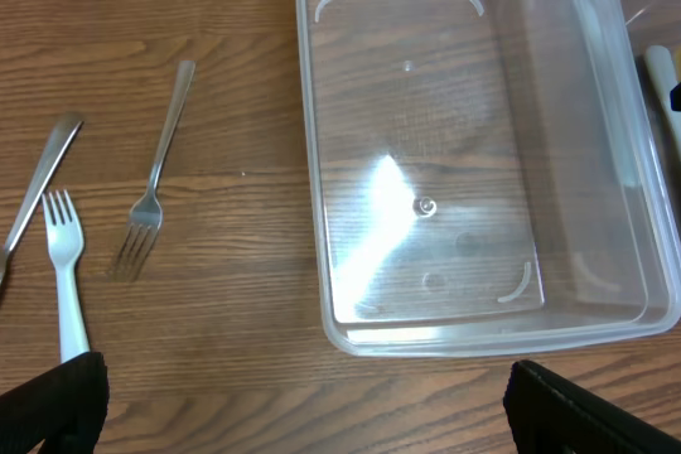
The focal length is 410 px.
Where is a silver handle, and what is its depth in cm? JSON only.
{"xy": [68, 126], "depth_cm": 31.8}
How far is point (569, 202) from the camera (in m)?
0.317
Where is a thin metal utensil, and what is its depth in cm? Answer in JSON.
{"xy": [144, 226], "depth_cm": 30.4}
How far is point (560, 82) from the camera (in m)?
0.339
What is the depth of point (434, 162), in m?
0.322
